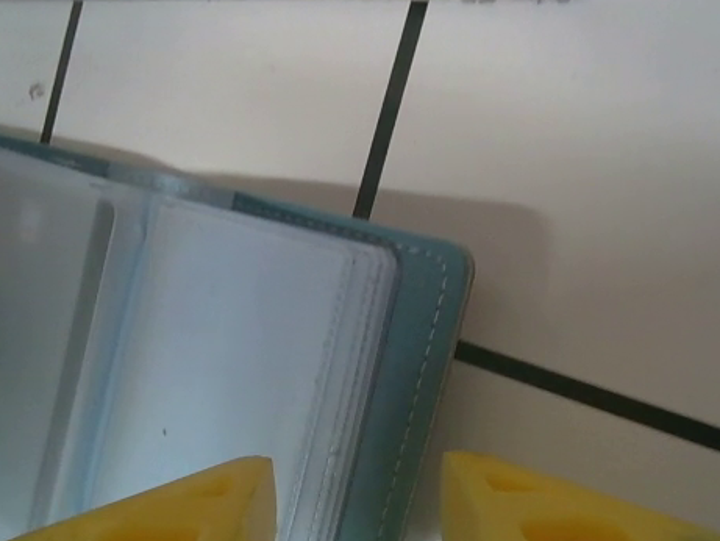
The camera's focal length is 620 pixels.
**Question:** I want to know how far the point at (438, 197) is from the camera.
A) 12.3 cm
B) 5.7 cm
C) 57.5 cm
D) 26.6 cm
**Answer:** A) 12.3 cm

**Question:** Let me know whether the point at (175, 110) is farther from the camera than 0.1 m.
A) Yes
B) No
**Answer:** A) Yes

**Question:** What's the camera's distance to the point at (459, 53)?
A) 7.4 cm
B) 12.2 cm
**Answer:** B) 12.2 cm

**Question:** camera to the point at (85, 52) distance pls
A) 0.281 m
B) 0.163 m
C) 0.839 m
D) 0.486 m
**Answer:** B) 0.163 m

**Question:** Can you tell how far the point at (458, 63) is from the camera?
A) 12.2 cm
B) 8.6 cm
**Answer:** A) 12.2 cm

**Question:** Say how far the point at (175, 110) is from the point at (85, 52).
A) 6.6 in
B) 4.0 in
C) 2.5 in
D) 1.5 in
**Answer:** D) 1.5 in

